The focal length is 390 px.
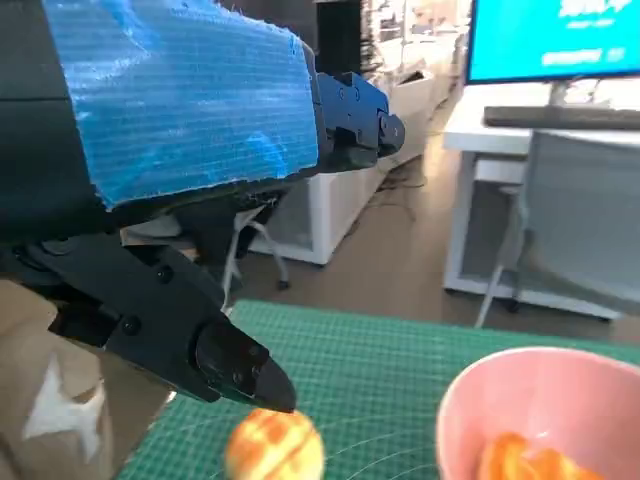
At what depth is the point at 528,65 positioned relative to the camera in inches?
38.83

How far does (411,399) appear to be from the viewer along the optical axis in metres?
0.39

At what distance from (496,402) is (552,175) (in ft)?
2.35

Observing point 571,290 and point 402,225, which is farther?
point 402,225

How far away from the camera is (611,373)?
11.38 inches

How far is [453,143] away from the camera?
3.487ft

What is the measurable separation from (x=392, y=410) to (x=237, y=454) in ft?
0.53

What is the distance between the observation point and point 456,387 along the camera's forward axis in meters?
0.30

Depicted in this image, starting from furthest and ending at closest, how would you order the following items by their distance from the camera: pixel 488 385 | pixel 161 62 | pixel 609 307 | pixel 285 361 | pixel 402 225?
pixel 402 225 > pixel 609 307 > pixel 285 361 > pixel 488 385 > pixel 161 62

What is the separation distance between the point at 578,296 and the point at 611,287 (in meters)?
0.07

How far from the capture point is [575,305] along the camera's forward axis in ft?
4.53

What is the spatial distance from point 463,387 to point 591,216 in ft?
2.55

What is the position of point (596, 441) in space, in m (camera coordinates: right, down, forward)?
(0.212, 0.152, 0.296)

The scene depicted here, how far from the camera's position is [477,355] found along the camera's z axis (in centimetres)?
43.8

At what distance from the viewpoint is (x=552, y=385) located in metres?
0.31

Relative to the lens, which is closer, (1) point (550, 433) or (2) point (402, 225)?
(1) point (550, 433)

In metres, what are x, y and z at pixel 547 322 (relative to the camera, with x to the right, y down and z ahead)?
(0.797, 0.278, 1.355)
